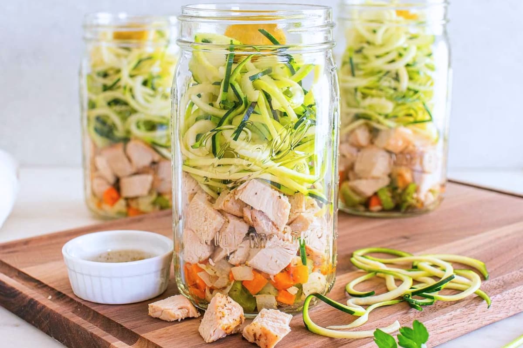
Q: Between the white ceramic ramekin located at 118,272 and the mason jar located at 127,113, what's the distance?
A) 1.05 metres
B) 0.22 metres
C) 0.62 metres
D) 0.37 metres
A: B
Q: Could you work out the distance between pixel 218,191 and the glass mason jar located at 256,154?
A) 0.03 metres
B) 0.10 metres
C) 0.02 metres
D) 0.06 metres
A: A
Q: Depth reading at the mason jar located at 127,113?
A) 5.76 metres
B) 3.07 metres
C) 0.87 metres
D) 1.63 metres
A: C
